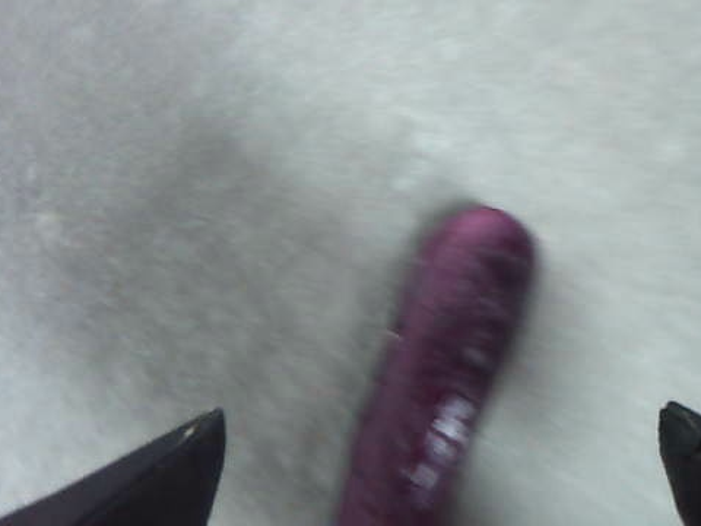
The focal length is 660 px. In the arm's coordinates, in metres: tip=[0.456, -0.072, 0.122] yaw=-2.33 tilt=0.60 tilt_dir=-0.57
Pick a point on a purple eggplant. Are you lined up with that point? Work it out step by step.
Purple eggplant: pixel (470, 281)
Spot straight below the gripper: (484, 435)
Error right in the image ≈ -0.001 m
Error up in the image ≈ 0.049 m
Image right, in the arm's axes = (cos(yaw), sin(yaw)) = (cos(-2.33), sin(-2.33)) = (-0.688, -0.725)
Image up, in the arm's axes = (-sin(yaw), cos(yaw)) = (0.725, -0.688)
Move = error right × image right + error up × image up = -0.001 × (-0.688, -0.725) + 0.049 × (0.725, -0.688) = (0.036, -0.033) m
New position = tip + move = (0.456, -0.072) + (0.036, -0.033) = (0.492, -0.105) m
Distance to move = √(0.036² + (-0.033)²) = 0.049 m
Lined up (within 0.02 m)? 0.049 ≥ 0.02, so no
